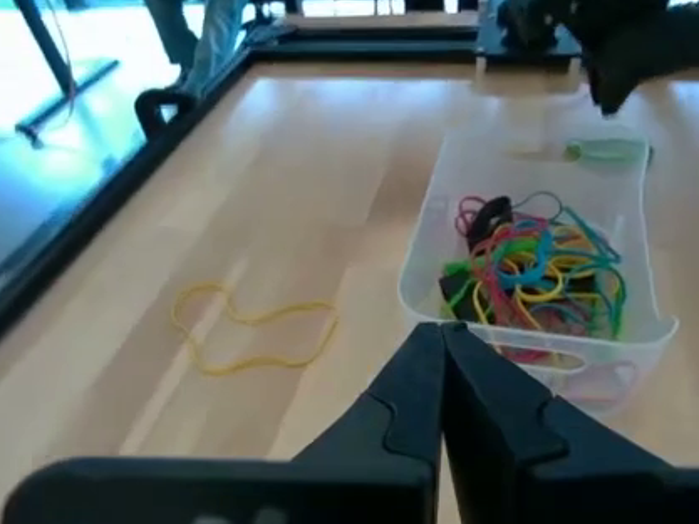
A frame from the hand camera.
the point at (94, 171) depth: 2.443 metres
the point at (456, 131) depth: 0.539 metres
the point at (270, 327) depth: 0.388 metres
